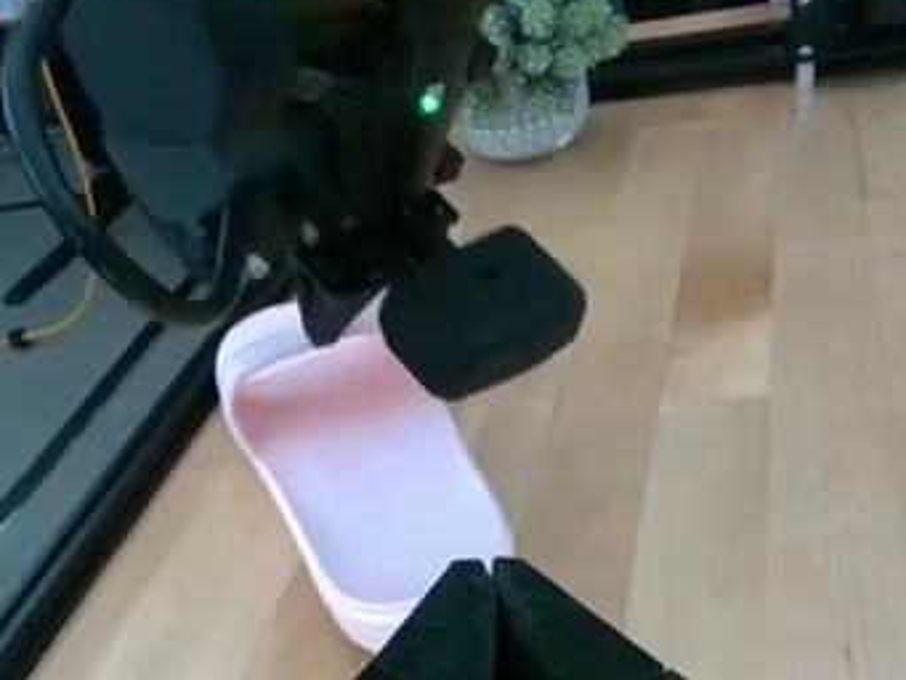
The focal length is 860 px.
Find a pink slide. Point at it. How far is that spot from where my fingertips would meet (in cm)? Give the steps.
Where the fingertips would meet: at (491, 597), depth ≈ 11.0 cm
Pink slide: at (346, 436), depth ≈ 40.9 cm
Forward = object depth - fingertip depth = 40.9 - 11.0 = 29.9 cm
Right of the fingertips ≈ -4.1 cm
Down from the fingertips ≈ -2.4 cm
Total distance = sqrt(forward^2 + right^2 + down^2) = sqrt(29.9^2 + (-4.1)^2 + (-2.4)^2) = 30.3 cm
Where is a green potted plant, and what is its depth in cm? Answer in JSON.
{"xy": [553, 25], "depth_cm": 53.2}
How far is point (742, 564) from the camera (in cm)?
32.2
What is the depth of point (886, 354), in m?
0.386
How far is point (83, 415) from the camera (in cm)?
224.0
